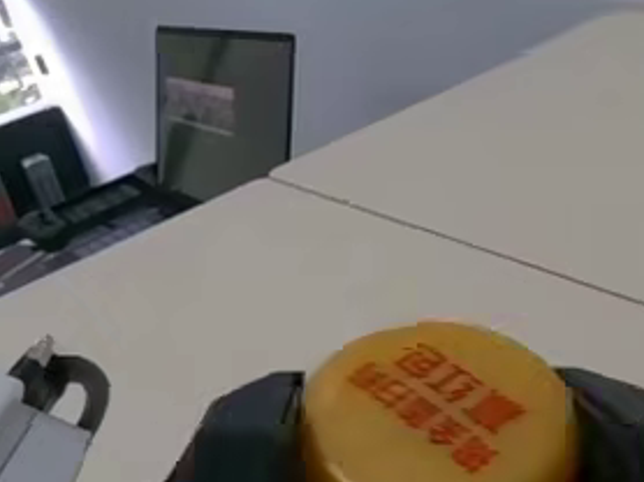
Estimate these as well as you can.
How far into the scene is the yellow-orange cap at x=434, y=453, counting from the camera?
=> About 8.1 cm
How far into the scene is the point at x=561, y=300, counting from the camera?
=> About 41.7 cm
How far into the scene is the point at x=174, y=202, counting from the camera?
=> About 96.2 cm
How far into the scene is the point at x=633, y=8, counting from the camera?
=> About 83.2 cm
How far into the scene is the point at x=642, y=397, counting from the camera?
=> About 8.8 cm
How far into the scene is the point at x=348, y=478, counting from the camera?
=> About 8.1 cm
